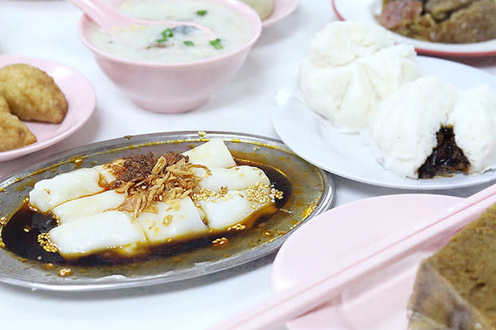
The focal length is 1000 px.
Q1. Compared to 200mm, is the white dumpling at (354, 71) wider? Reply YES or NO.
A1. NO

Q2. Farther one, the pink bowl at (174, 75) or the oval metal platter?
A2. pink bowl

Q3. So how far away from us is the pink spoon in this picture (mm)? Roughly is fine. Number only.
A3. 706

